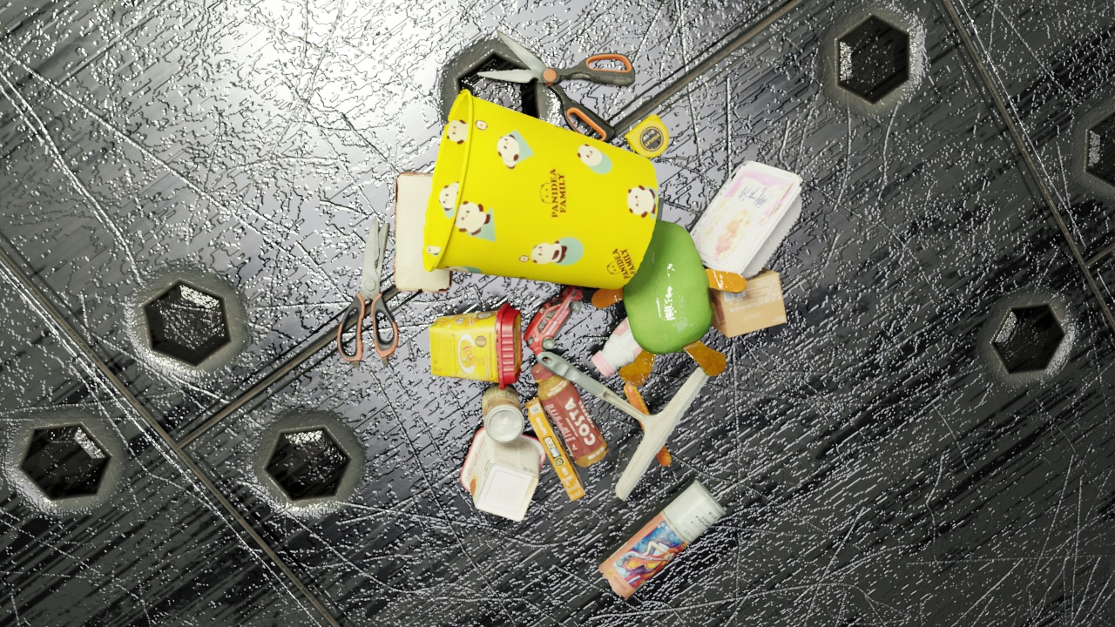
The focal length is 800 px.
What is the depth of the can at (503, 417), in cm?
119.0
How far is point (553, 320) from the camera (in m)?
1.179
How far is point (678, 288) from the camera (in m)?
1.091
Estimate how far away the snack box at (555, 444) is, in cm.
123.2
